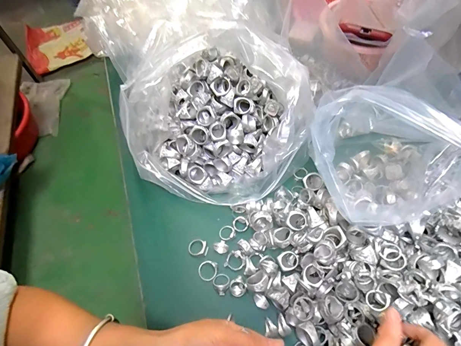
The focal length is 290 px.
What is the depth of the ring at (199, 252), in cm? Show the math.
Edges: (187, 247), (206, 247)
Physical size ≈ 2.5 cm
Size in the image = 206 − 187 = 19 px
Depth = focal length × physical size ÷ size in the image = 290 × 2.5 ÷ 19 = 38.2 cm
